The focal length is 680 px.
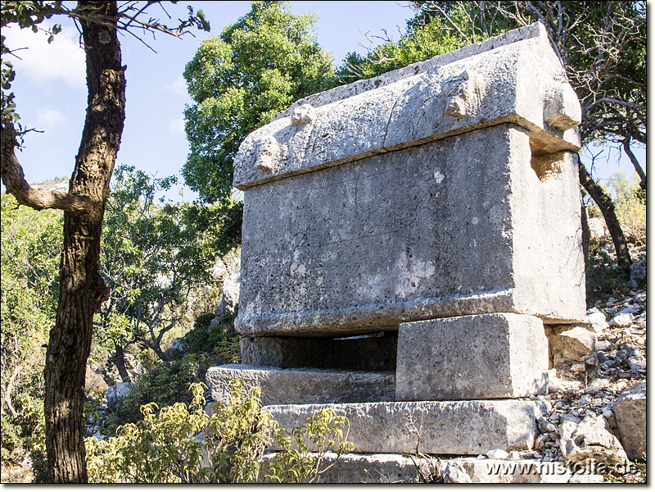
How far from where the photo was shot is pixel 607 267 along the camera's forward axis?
27.6ft

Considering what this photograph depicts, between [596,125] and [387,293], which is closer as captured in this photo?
[387,293]

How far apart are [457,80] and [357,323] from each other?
1673mm

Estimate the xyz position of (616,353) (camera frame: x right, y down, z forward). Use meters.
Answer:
(1.97, 0.73, 4.61)

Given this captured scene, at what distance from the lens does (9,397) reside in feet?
29.1

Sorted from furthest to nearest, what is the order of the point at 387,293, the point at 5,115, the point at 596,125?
1. the point at 596,125
2. the point at 387,293
3. the point at 5,115

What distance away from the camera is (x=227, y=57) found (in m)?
11.1

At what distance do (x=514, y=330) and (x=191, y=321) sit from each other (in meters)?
11.1

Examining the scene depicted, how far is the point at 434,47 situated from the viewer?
865 centimetres

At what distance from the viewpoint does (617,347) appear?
4758 mm

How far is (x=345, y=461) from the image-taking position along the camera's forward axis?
405cm

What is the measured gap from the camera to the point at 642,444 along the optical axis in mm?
3432

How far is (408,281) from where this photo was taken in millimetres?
4309

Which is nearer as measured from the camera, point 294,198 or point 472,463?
point 472,463

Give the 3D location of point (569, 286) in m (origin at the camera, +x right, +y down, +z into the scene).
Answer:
(1.57, 0.26, 4.40)

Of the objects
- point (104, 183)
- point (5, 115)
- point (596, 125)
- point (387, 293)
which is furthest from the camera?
point (596, 125)

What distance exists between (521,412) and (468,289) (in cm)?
78

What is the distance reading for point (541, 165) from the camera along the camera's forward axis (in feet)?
15.5

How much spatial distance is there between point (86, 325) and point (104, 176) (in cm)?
80

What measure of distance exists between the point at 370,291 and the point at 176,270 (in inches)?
294

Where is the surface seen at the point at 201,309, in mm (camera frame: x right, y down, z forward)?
(-2557, 1283, 13672)

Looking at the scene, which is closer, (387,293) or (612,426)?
(612,426)

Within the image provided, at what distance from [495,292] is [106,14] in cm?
270
